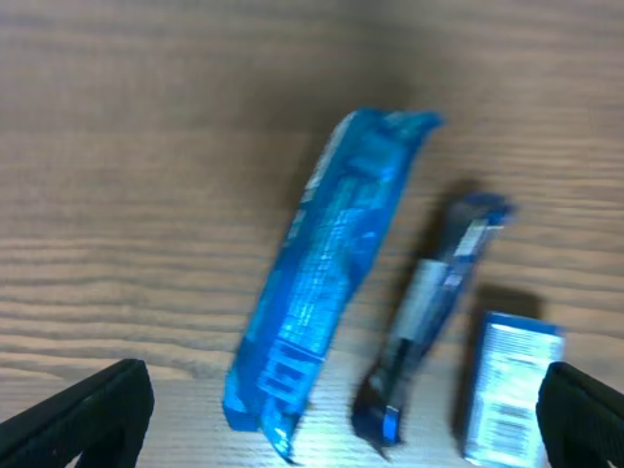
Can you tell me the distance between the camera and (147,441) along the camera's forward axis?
24.3 centimetres

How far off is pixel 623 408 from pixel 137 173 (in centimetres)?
25.3

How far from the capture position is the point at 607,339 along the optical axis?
22.6 centimetres

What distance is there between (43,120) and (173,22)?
0.098m

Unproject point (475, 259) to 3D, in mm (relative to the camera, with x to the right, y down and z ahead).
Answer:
(84, 13, 212)

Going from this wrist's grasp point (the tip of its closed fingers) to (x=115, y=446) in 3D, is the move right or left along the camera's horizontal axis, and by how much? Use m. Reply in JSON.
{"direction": "left", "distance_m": 0.045}

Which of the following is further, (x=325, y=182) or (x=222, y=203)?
(x=222, y=203)

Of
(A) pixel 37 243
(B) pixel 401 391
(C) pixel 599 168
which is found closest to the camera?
(B) pixel 401 391

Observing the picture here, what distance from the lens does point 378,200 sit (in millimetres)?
205

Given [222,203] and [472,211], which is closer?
[472,211]

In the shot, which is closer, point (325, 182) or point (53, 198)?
point (325, 182)

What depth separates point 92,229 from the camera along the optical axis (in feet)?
0.837

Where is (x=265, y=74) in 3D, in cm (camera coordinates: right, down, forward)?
(-2.7, -9.5, 25.4)

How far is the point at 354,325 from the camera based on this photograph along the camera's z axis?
23.8 centimetres

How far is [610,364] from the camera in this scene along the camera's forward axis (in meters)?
0.225

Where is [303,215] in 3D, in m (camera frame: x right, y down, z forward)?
(-0.004, -0.009, 0.211)

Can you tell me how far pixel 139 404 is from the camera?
0.312 ft

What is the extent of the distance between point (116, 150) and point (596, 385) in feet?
0.855

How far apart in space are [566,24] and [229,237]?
0.778 feet

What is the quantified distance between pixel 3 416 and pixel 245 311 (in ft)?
0.494

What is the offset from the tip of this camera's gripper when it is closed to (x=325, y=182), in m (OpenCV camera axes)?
(0.001, -0.059, 0.113)

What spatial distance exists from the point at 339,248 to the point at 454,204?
0.075m

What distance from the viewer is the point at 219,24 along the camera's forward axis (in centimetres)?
25.8

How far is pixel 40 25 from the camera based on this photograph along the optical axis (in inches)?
10.54

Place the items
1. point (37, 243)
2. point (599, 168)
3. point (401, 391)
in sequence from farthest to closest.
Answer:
1. point (37, 243)
2. point (599, 168)
3. point (401, 391)

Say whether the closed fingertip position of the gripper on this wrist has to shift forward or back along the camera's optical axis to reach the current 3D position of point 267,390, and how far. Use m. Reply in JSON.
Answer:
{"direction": "forward", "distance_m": 0.108}

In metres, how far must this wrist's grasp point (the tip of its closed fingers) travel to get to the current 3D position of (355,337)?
0.146
